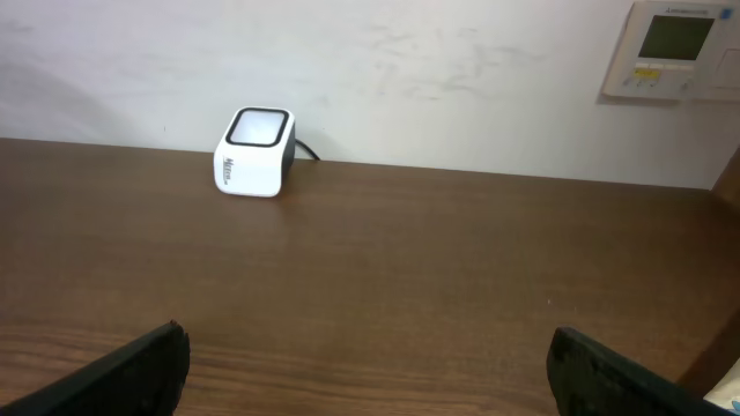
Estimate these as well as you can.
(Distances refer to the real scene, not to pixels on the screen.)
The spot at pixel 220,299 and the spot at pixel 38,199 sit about 325 millimetres from each other.
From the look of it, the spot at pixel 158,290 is 344 millimetres from the camera.
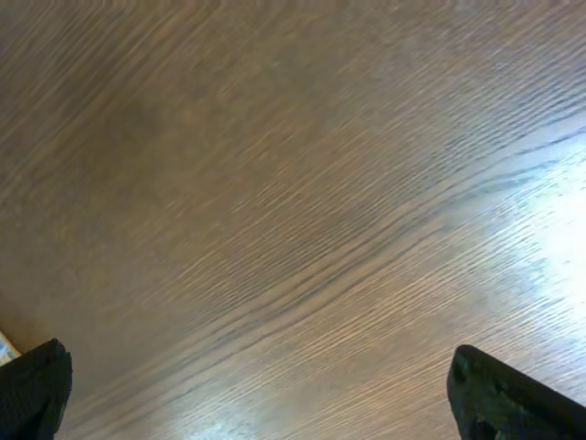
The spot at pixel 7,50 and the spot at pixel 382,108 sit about 213 millimetres from each other.
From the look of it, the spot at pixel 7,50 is 211 millimetres from the camera.
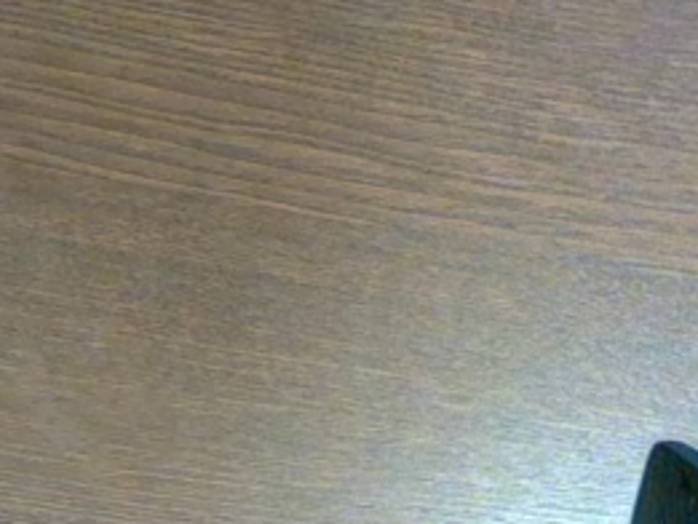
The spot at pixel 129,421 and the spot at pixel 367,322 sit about 94 millimetres from each other.
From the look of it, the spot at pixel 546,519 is 341 millimetres from the camera.
